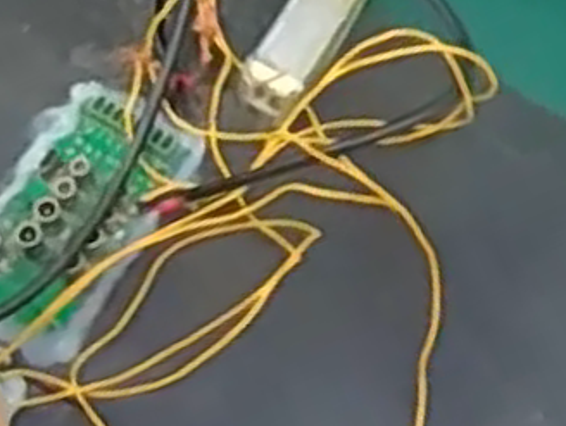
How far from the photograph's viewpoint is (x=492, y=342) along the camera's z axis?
0.408 metres

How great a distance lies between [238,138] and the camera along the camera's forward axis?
0.418 meters

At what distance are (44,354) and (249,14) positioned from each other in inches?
5.48

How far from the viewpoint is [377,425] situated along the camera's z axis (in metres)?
0.401

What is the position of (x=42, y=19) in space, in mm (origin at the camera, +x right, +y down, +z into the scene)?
(-84, -68, 431)

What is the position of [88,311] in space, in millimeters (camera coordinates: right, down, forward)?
(-62, 31, 393)

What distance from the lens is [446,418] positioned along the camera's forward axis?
399 mm

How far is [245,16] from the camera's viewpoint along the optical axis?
43.7 centimetres

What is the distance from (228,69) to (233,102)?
13 mm

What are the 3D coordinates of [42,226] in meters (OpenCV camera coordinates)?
(-0.077, 0.004, 0.394)

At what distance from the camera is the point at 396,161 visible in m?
0.417

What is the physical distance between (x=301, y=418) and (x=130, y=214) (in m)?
0.086

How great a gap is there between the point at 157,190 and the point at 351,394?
0.092m

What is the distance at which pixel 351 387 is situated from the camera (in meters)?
0.405

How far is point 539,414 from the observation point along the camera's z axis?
400 millimetres

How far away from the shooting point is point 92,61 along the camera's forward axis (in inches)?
16.89

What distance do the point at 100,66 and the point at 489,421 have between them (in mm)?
176

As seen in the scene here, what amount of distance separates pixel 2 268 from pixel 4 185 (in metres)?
0.029
